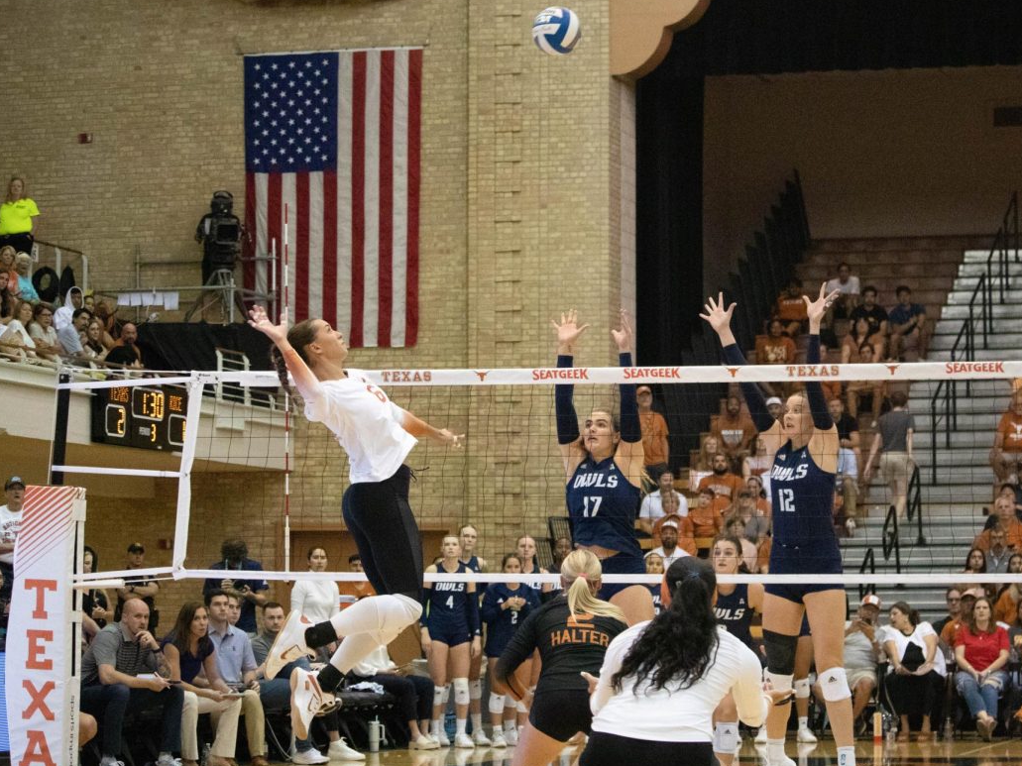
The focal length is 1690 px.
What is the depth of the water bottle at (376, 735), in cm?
1541.4
